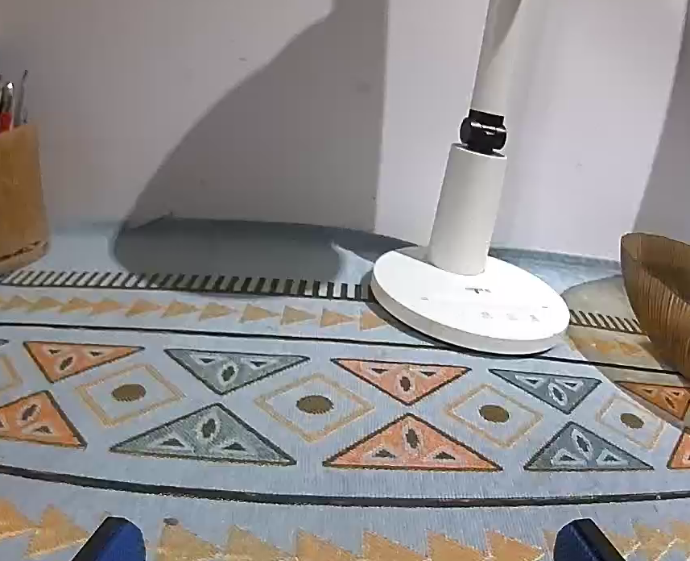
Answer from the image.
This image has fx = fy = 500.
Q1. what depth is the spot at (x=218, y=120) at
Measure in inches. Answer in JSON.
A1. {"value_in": 16.4}

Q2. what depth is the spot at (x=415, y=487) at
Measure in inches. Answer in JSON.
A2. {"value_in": 8.0}

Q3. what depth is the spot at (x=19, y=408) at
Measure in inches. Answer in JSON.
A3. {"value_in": 8.4}

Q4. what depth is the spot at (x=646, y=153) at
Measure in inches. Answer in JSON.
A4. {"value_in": 16.9}

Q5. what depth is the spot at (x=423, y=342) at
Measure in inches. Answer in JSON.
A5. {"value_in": 12.6}

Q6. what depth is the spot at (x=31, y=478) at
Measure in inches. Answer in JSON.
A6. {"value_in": 6.9}

